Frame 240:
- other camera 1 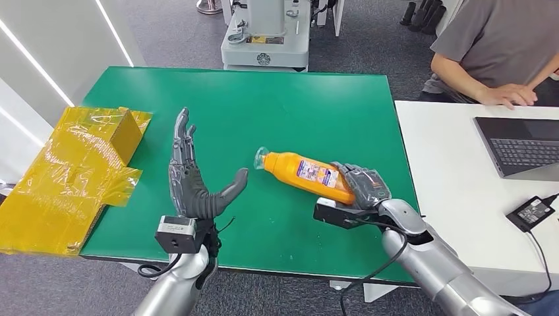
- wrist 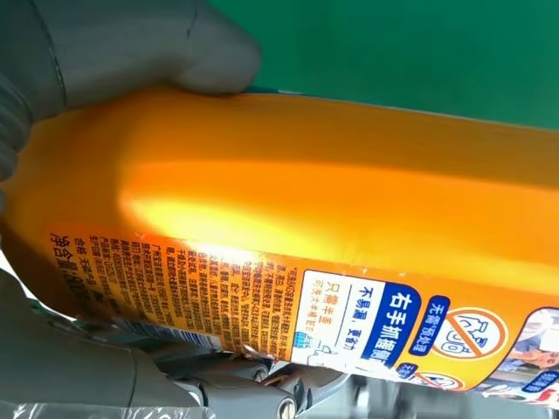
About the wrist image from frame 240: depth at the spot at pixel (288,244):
7.9 cm
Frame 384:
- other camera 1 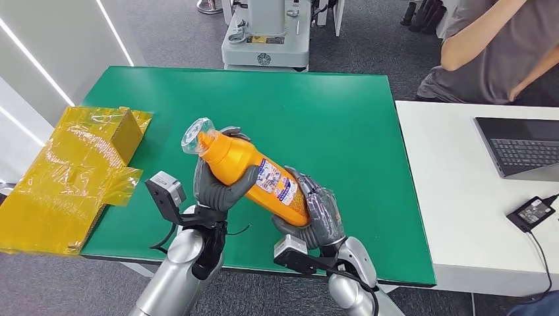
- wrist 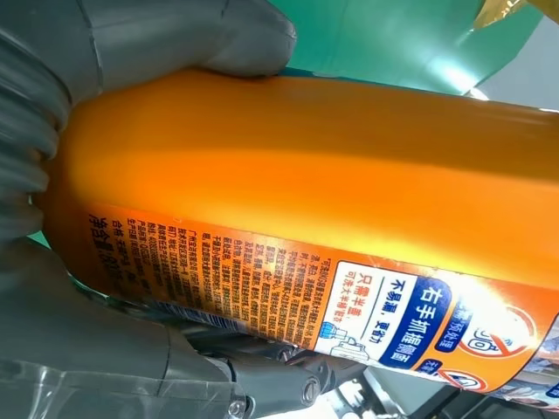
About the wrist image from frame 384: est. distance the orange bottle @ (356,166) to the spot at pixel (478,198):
2.5 cm
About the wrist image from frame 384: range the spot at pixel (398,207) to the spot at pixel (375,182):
0.7 cm
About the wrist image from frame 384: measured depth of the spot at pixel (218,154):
8.5 cm
